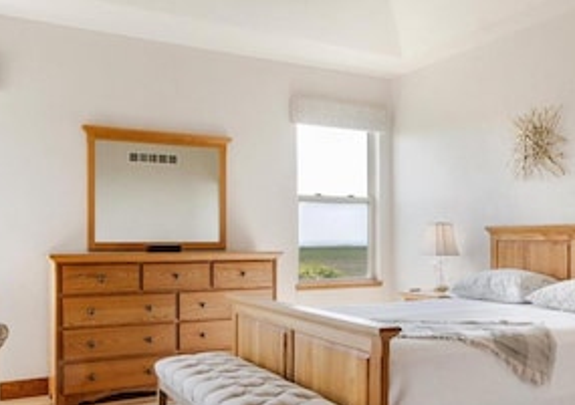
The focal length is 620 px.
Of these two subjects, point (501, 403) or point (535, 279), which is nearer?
point (501, 403)

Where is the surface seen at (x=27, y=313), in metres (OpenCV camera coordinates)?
(-1.82, 0.81, 4.63)

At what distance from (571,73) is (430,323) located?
88.6 inches

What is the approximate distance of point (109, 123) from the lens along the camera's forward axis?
496 cm

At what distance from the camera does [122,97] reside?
16.4ft

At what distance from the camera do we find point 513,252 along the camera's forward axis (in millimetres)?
4457

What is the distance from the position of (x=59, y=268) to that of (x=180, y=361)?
155 centimetres

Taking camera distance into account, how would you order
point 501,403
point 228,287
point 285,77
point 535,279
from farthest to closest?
point 285,77, point 228,287, point 535,279, point 501,403

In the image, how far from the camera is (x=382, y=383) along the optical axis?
87.5 inches

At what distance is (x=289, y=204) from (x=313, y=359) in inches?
115

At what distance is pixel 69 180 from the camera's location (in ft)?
15.8

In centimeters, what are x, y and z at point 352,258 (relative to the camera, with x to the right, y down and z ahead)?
(65, 56, 592)

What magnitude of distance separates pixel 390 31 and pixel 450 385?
3.57m

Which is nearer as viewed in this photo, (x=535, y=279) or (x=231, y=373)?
(x=231, y=373)

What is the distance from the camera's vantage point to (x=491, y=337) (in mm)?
2583

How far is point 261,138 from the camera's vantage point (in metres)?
5.46

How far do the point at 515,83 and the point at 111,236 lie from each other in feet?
10.8

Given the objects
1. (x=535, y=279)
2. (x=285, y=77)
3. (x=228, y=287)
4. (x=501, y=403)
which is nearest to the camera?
(x=501, y=403)

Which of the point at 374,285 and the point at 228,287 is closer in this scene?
the point at 228,287

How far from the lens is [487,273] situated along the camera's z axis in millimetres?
4174

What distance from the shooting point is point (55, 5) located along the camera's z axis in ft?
14.5

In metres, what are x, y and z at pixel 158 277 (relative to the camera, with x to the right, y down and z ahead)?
(-0.89, 0.54, 4.50)

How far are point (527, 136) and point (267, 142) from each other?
2.22 meters
